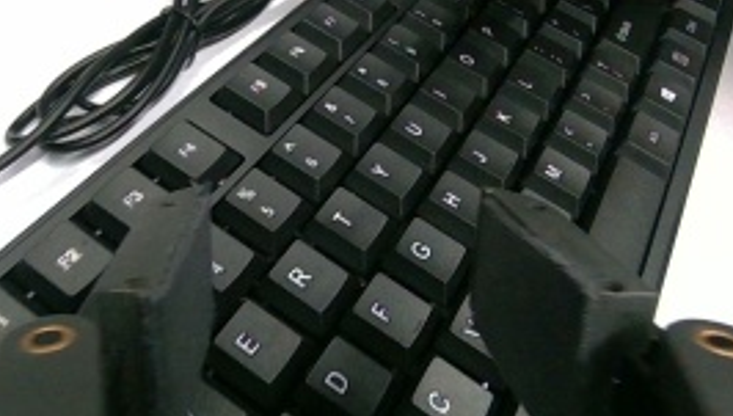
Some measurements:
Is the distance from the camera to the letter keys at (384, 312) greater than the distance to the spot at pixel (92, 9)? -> No
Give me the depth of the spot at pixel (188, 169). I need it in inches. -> 5.4 inches
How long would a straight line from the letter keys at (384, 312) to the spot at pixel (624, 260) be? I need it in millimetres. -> 65 millimetres
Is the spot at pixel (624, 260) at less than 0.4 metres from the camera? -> Yes
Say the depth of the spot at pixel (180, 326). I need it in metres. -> 0.074 metres
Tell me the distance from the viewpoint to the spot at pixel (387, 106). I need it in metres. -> 0.169 metres
